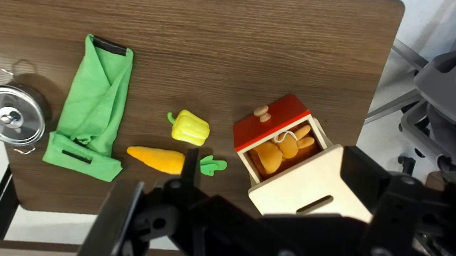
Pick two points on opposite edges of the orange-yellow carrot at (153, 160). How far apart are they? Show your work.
Physical span ~ 3.6 cm
Endpoints: (152, 168), (157, 148)
Span in pixels = sqrt((157 - 152)**2 + (168 - 148)**2) = 21 px
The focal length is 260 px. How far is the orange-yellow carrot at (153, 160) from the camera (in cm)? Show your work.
Distance = focal length * physical span / span in pixels = 260 * 3.6 / 21 = 44.6 cm
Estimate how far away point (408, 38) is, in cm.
105.4
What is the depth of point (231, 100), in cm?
44.8
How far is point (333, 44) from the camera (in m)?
0.412
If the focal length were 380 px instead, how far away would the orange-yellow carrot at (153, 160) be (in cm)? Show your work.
Distance = focal length * physical span / span in pixels = 380 * 3.6 / 21 = 65.1 cm
